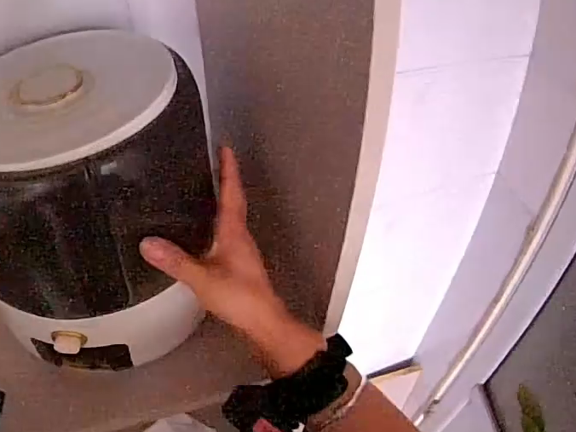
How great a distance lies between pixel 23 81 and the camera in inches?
14.14

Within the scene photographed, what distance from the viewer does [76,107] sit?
0.339m

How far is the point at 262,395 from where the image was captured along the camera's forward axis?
39.1cm

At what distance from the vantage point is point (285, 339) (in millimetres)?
383

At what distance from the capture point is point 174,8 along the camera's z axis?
1.608 ft

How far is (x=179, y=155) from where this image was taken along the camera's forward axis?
1.277 feet

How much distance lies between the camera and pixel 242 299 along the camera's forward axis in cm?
37.7

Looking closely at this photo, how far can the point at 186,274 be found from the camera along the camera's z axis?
360 millimetres
